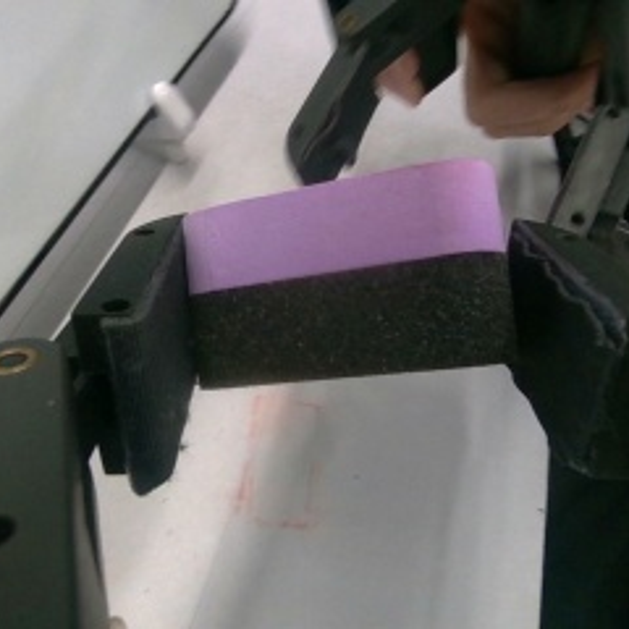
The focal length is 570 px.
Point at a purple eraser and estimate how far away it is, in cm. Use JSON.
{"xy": [418, 213], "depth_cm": 9.9}
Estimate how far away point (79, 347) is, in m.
0.084
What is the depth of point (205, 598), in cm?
16.9
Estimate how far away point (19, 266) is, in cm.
17.7
